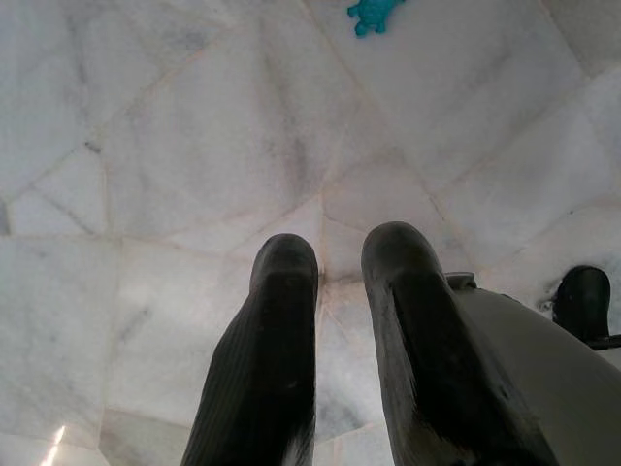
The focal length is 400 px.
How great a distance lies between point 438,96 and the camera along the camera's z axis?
1.993ft

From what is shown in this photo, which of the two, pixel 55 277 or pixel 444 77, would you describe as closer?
pixel 444 77

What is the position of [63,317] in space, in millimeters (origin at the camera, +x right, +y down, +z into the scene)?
(-456, 157, 724)

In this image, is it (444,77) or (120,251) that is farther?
(120,251)

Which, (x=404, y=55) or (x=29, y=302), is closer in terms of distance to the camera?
(x=404, y=55)

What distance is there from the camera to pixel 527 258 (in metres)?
0.61

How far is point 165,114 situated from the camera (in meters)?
0.67

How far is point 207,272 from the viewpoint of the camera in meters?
0.68

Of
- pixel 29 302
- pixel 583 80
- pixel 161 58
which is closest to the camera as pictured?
pixel 583 80

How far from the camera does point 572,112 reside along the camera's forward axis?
0.59m

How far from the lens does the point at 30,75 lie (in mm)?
693

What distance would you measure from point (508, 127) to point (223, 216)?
18.55 inches

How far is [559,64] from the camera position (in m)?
0.59

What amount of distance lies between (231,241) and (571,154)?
21.52 inches

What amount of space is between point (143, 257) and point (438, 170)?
516 millimetres

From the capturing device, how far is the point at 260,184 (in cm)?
65.4

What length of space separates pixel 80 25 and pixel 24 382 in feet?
2.15

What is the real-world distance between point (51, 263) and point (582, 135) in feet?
2.98

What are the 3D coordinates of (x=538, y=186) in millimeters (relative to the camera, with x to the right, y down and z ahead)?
(343, -69, 603)

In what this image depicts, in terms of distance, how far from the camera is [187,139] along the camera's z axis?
2.179ft

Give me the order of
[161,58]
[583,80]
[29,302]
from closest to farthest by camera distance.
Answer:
[583,80], [161,58], [29,302]

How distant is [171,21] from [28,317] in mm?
591

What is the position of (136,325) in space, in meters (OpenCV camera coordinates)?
(-0.314, 0.166, 0.705)
